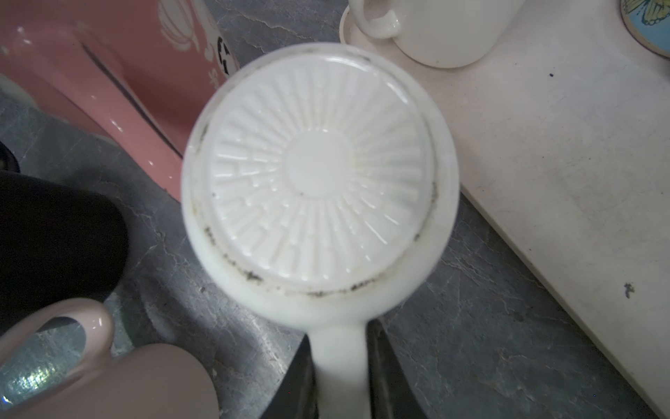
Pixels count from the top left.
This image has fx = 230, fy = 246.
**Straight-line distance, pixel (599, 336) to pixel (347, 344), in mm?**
162 mm

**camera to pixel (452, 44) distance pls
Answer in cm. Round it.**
15 cm

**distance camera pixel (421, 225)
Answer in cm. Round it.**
7 cm

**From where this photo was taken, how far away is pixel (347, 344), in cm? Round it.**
7 cm

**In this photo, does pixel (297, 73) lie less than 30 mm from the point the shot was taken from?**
no

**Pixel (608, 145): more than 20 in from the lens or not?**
no

